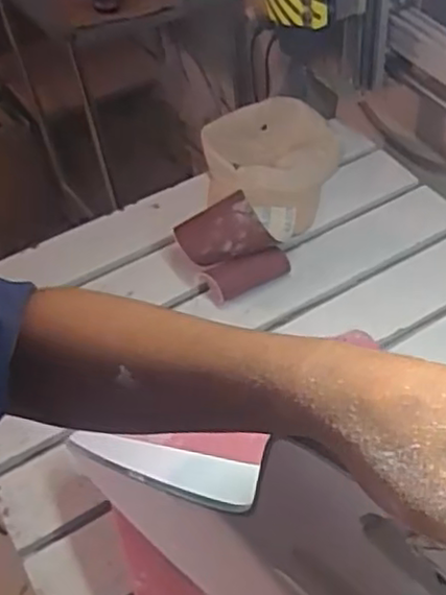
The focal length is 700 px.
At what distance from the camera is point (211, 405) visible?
333 millimetres

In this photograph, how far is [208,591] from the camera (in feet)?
2.098

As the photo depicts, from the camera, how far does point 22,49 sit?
6.127ft

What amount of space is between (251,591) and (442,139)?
800mm

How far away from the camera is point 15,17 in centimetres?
183.3

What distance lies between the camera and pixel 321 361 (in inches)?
11.27

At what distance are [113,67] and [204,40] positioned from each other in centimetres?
28.7

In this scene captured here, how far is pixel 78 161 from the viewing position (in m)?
1.969

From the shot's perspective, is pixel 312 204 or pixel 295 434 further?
pixel 312 204

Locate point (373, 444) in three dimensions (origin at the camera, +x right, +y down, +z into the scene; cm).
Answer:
(5.7, 5.6, 25.6)

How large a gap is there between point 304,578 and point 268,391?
0.201m

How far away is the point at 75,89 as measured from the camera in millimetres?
1835

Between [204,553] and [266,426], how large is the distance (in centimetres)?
38.7

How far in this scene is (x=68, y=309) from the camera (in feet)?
1.281

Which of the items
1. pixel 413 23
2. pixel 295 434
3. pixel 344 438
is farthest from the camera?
pixel 413 23

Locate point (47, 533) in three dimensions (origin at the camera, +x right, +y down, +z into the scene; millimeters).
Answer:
(-174, 239, 713)

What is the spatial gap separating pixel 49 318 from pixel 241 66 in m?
1.445

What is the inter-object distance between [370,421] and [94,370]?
0.510 ft

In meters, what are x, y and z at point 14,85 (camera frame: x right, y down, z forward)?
(-0.528, -0.542, 1.919)

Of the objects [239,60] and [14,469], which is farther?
[239,60]

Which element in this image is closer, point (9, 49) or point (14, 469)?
point (14, 469)

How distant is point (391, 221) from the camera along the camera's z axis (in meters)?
0.960

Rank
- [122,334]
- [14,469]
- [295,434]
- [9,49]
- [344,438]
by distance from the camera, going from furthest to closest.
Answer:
1. [9,49]
2. [14,469]
3. [122,334]
4. [295,434]
5. [344,438]
